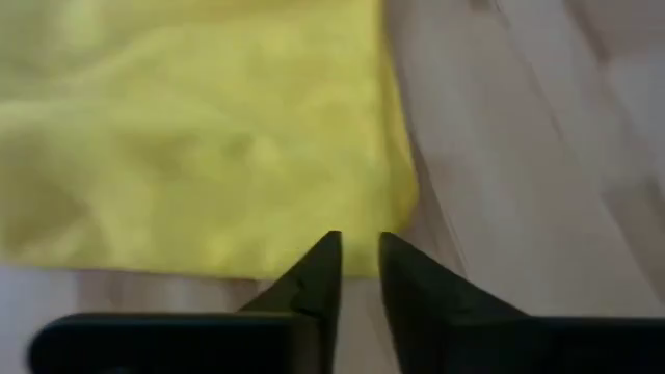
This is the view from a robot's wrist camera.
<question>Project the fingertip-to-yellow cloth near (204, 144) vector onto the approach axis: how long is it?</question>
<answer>about 7.3 cm</answer>
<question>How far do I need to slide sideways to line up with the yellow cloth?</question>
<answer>left 7.7 cm</answer>
